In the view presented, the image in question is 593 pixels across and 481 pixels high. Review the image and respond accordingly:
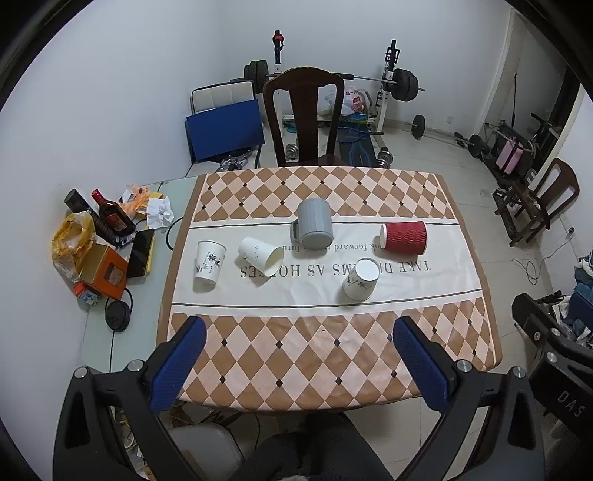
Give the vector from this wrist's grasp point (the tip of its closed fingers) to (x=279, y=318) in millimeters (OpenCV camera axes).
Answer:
(-41, 112, 344)

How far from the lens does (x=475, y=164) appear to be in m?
1.950

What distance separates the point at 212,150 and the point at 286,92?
4.231ft

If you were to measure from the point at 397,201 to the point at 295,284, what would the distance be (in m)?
0.406

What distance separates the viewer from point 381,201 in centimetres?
64.0

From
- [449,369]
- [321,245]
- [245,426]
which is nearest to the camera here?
[449,369]

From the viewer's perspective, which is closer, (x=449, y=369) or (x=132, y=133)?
(x=449, y=369)

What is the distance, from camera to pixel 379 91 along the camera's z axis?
5.583ft

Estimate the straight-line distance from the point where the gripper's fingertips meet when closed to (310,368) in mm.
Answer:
353

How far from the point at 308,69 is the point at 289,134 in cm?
132.4

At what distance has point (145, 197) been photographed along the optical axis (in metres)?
0.641

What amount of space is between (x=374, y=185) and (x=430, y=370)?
2.244 feet

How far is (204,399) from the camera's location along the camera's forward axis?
37.6 centimetres

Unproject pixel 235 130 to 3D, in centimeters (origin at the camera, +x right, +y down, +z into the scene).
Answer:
(-36.8, -70.8, 116.5)

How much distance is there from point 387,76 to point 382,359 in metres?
2.177

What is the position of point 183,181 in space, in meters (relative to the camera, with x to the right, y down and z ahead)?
(-0.411, -0.246, 0.710)

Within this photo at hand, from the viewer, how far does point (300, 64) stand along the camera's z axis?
5.375 ft

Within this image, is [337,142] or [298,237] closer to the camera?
[298,237]

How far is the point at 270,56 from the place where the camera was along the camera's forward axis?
153.1 cm

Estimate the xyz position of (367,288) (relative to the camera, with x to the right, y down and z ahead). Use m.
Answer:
(0.142, 0.077, 0.446)

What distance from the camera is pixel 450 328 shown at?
441mm

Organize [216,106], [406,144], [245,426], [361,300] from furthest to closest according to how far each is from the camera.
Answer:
[406,144], [216,106], [245,426], [361,300]

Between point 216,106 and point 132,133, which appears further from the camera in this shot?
point 216,106

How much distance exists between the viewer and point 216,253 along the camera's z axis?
1.629 ft

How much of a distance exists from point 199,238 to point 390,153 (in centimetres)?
199.9

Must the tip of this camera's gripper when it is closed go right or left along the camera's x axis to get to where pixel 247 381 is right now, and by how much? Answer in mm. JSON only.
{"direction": "left", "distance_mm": 106}

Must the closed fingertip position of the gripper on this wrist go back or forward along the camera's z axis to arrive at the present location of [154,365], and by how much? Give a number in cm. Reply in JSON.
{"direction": "back", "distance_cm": 6.4}
